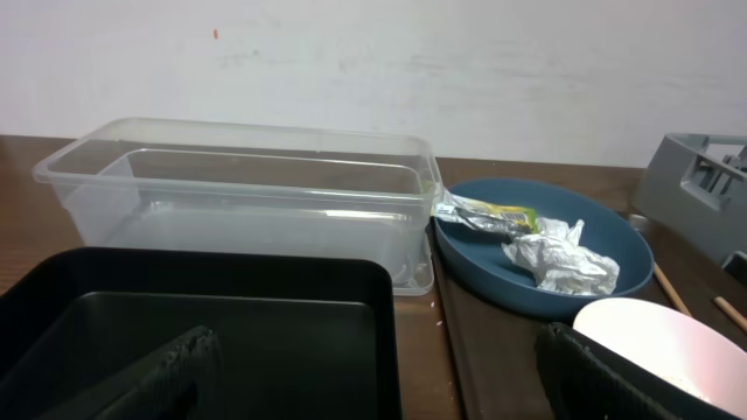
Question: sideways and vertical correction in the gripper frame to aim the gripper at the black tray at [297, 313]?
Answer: 66mm to the left, 143mm down

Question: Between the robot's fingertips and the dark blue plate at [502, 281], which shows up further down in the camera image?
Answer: the robot's fingertips

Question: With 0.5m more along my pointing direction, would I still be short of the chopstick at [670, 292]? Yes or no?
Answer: no

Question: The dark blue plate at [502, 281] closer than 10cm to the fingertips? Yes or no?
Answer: no

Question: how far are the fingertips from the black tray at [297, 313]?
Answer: 234mm

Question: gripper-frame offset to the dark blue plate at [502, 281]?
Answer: 101mm to the right, 113mm down, 177mm forward

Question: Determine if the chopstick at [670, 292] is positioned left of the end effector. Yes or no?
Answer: no

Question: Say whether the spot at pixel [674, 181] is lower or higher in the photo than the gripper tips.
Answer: higher

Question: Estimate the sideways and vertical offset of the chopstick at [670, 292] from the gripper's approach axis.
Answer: 282mm to the right, 156mm down

